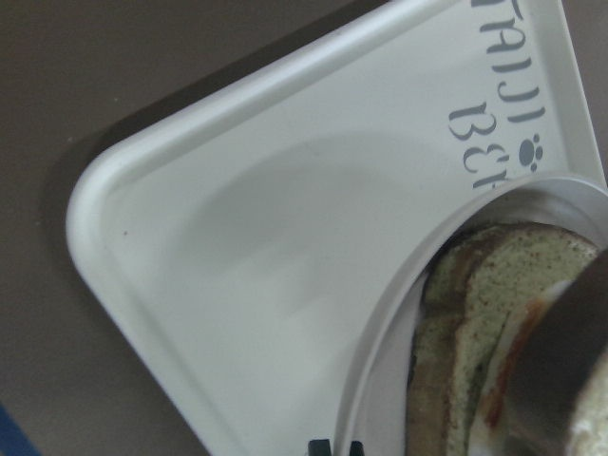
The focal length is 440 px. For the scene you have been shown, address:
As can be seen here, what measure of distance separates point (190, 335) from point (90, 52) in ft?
0.37

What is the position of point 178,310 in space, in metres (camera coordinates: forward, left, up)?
(0.181, 0.052, -0.033)

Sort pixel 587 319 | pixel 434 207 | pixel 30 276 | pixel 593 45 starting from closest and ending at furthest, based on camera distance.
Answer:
1. pixel 587 319
2. pixel 30 276
3. pixel 434 207
4. pixel 593 45

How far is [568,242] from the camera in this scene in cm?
17.8

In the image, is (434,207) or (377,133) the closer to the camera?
(377,133)

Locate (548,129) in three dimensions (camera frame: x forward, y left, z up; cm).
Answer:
(25.8, -14.3, 5.9)

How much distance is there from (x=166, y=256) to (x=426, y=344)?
107 millimetres

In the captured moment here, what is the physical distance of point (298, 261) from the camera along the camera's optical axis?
20.1 centimetres

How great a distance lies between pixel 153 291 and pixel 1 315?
5.2 cm

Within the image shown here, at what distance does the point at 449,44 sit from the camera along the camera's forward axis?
0.22 m

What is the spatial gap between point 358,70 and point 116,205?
11.9cm

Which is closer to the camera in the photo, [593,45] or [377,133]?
[377,133]

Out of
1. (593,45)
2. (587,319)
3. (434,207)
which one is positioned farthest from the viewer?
(593,45)

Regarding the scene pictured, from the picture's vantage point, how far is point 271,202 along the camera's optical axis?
191 mm

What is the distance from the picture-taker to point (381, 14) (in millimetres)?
197

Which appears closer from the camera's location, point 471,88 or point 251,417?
point 251,417

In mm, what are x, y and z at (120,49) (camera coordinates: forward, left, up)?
(160, 67, 66)

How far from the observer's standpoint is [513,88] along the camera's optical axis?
24.2 centimetres

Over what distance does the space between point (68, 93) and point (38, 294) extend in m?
0.07

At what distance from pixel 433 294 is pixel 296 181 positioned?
74 millimetres

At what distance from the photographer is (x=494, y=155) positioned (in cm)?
24.3

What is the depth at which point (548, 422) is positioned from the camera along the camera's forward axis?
136 millimetres

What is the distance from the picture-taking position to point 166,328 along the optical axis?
0.18m
